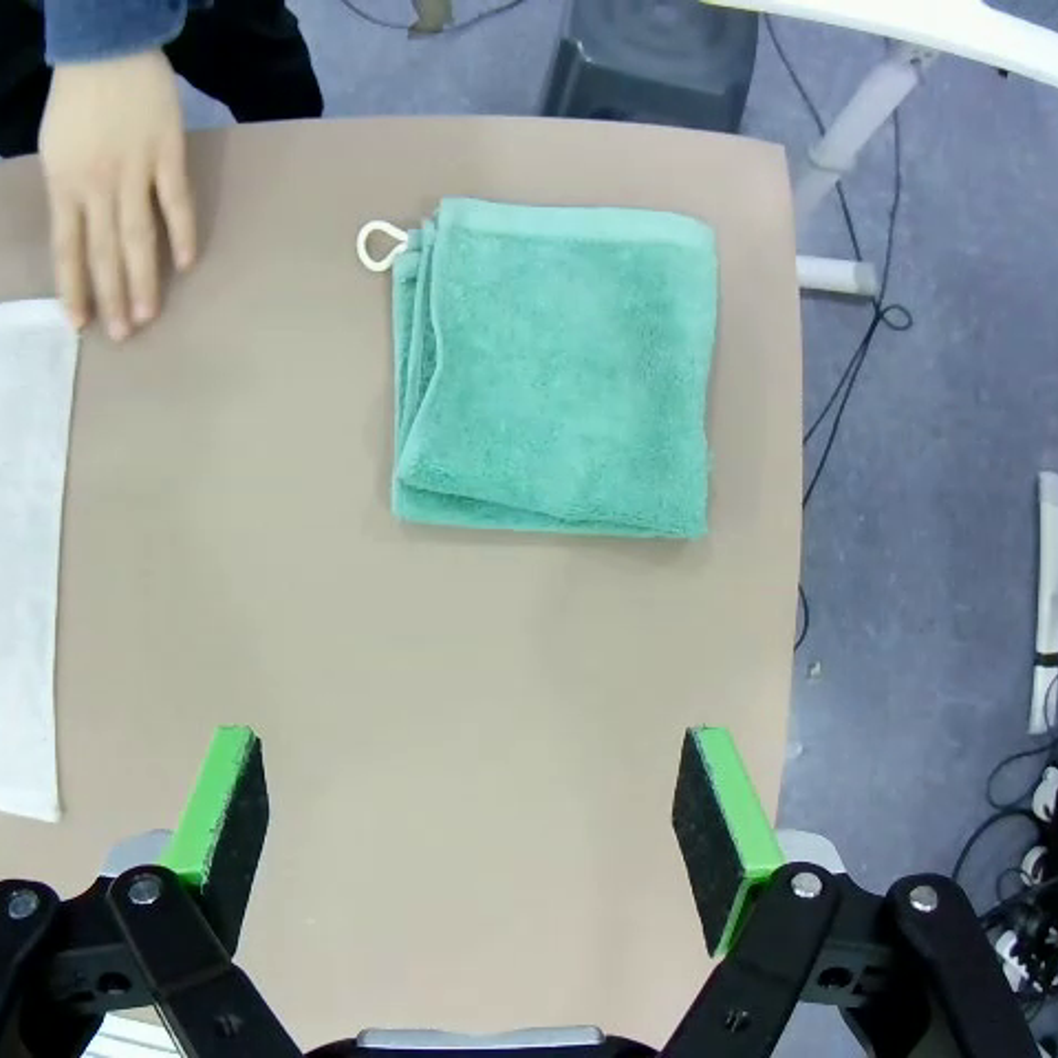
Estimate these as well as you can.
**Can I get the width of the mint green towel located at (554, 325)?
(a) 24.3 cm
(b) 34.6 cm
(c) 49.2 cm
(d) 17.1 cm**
(d) 17.1 cm

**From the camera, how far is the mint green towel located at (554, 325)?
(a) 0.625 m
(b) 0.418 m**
(b) 0.418 m

